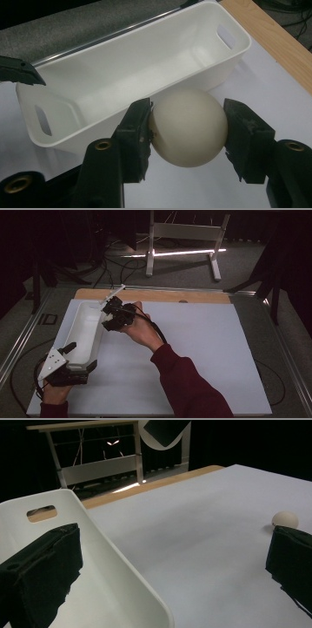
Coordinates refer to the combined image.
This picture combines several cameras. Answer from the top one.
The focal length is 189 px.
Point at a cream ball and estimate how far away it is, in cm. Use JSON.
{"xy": [188, 127], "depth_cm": 8.1}
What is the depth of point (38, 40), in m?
1.156
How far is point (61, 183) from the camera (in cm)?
6.3
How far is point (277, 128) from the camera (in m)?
0.293
